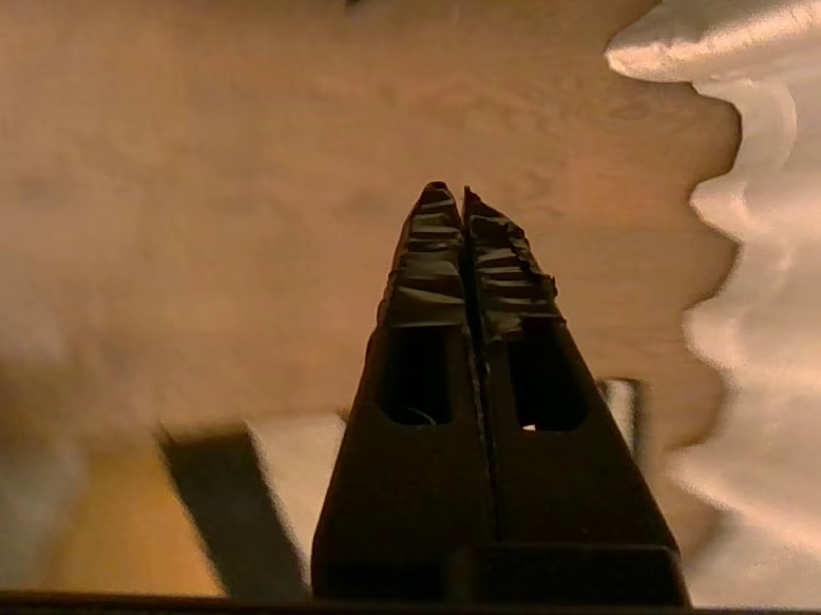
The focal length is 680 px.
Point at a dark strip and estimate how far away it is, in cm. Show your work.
Position in the image: (210, 463)
Edge pixels: (200, 533), (272, 504)
Apparent span = sqrt((272 - 200)**2 + (533 - 504)**2) = 78 px
Physical span ~ 7.3 cm
Distance = focal length * physical span / apparent span = 680 * 7.3 / 78 = 63.6 cm
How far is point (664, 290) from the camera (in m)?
0.870
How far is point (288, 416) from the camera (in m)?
0.690
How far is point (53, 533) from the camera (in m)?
0.608
